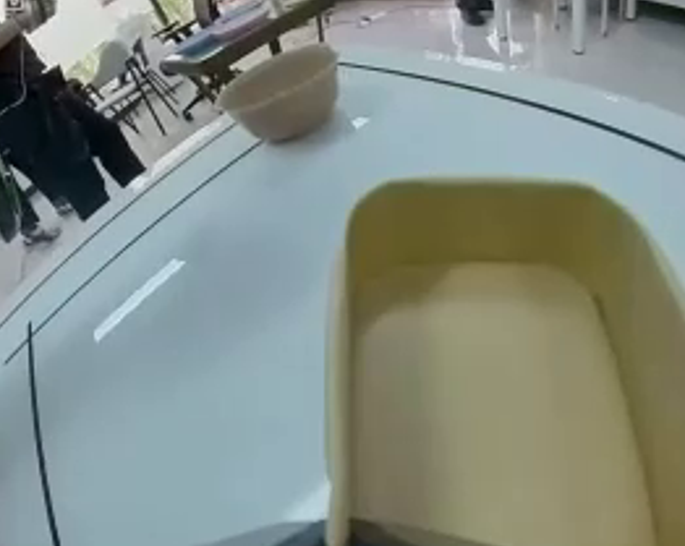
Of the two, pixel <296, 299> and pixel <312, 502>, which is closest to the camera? Pixel <312, 502>
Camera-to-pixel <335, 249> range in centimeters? 23.5 centimetres
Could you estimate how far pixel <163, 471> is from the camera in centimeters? 17.7 centimetres
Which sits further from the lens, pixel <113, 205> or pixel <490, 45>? Pixel <490, 45>
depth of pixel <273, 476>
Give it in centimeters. 15.8 centimetres
